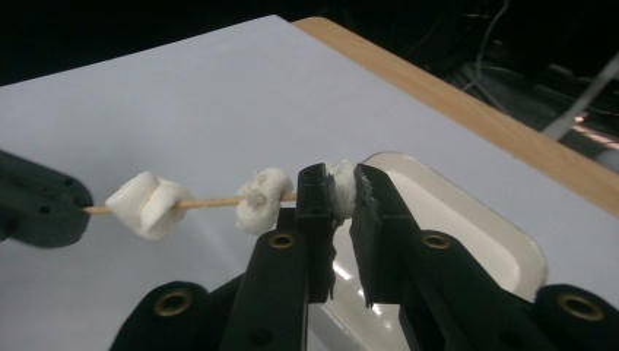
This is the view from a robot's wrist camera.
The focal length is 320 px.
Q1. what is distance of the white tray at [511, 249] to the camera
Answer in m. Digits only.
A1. 0.237

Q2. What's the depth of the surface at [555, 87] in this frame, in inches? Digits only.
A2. 61.2

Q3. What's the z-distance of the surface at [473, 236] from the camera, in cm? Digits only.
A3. 24.8

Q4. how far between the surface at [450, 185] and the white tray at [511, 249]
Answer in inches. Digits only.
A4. 2.5

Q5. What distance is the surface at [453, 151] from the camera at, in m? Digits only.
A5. 0.316

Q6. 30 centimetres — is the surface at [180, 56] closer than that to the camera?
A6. No

